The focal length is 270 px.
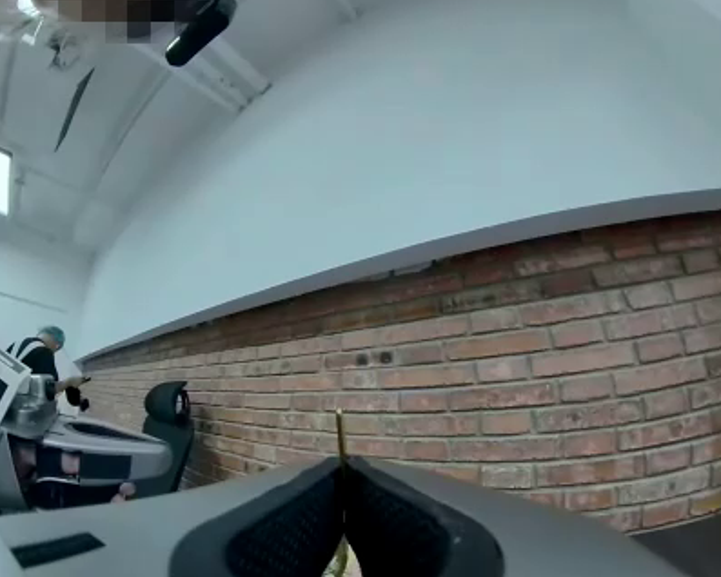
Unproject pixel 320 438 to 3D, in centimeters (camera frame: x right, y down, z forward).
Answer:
(-11.3, 42.2, 69.8)

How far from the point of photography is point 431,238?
0.589 m

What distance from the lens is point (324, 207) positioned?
2.585ft

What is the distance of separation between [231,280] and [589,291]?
1.040 m

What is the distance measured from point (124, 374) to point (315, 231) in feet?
6.557

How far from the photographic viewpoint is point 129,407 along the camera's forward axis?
1.413 m

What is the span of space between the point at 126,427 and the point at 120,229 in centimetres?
211.8

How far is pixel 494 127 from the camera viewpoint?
601 millimetres

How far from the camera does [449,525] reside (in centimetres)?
5.4

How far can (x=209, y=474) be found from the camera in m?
0.859

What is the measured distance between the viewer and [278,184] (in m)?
0.957

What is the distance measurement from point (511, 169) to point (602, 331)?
39.8 cm

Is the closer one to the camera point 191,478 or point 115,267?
point 191,478

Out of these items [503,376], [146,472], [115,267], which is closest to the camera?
[146,472]

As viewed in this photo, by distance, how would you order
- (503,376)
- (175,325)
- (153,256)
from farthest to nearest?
1. (153,256)
2. (175,325)
3. (503,376)

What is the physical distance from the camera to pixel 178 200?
1.509 m

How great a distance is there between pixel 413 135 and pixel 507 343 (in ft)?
1.958

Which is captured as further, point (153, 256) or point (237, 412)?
point (153, 256)

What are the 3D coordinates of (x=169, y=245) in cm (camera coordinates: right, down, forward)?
(-105.5, -26.1, 134.5)

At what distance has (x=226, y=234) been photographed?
1030mm

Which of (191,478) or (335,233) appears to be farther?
(191,478)

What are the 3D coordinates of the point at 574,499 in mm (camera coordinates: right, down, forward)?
(444, 414, 374)

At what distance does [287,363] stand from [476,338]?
575mm
